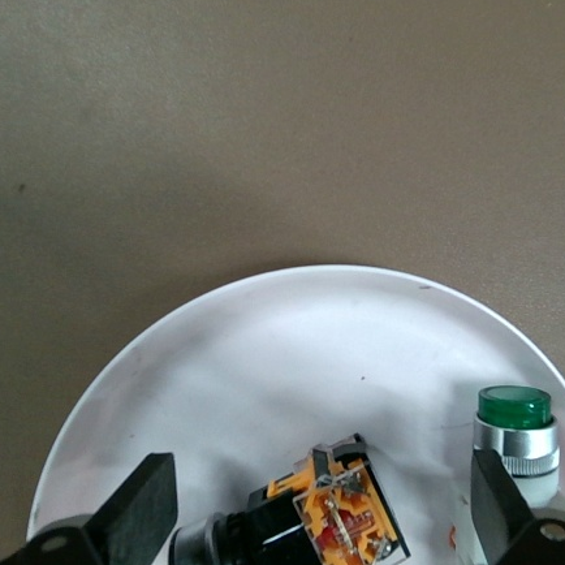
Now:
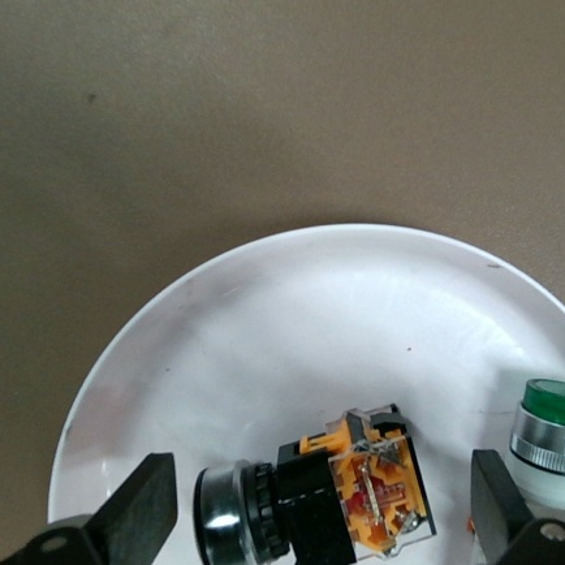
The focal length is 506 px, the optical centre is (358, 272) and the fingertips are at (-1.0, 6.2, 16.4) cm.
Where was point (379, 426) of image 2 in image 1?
[341, 458]
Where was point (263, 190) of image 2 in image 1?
[199, 249]
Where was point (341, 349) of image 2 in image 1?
[298, 388]
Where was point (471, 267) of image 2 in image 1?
[407, 291]
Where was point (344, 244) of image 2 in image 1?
[281, 288]
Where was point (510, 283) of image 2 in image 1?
[447, 301]
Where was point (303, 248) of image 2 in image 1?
[243, 298]
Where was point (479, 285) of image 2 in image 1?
[419, 307]
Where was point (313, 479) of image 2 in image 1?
[282, 521]
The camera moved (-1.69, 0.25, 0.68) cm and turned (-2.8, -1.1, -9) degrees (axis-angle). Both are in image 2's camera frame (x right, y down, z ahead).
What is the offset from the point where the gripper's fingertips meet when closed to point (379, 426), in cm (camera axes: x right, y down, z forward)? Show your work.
Match in image 1: (341, 458)
Lens distortion: small
Corrected for the turn = (341, 458) rotated by (2.8, 1.1, 9) degrees = (324, 426)
Parallax in x = 324 - 379 = -55 px
Pixels from centre = 324 - 358 = -34 px
Depth = (focal length * move right - pixels from centre * move ahead) / parallax = (506 * (-1.69) - (-34) * 0.68) / (-55) = (-855.14 - (-23.12)) / (-55) = -832.02 / (-55) = 15.1 cm
Right of the camera = (x - centre x) * depth / focal length = (379 - 358) * 15.1 / 506 = 0.6 cm
Down from the camera = (y - centre y) * depth / focal length = (426 - 272) * 15.1 / 506 = 4.6 cm
From the fingertips = (right, down, depth) - fingertips = (0.6, 4.6, 15.1) - (-1.0, 6.2, 16.4) = (1.6, -1.6, -1.3) cm
Between the fingers? maybe
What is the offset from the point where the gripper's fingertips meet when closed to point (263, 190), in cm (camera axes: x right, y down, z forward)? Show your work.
Match in image 1: (199, 249)
Lens distortion: small
Corrected for the turn = (199, 249) rotated by (2.8, 1.1, 9) degrees = (216, 201)
Parallax in x = 216 - 263 = -47 px
Pixels from centre = 216 - 358 = -142 px
Depth = (focal length * move right - pixels from centre * move ahead) / parallax = (506 * (-1.69) - (-142) * 0.68) / (-47) = (-855.14 - (-96.56)) / (-47) = -758.58 / (-47) = 16.1 cm
Right of the camera = (x - centre x) * depth / focal length = (263 - 358) * 16.1 / 506 = -3.0 cm
Down from the camera = (y - centre y) * depth / focal length = (190 - 272) * 16.1 / 506 = -2.6 cm
From the fingertips = (right, down, depth) - fingertips = (-3.0, -2.6, 16.1) - (-1.0, 6.2, 16.4) = (-2.0, -8.8, -0.3) cm
Between the fingers? no
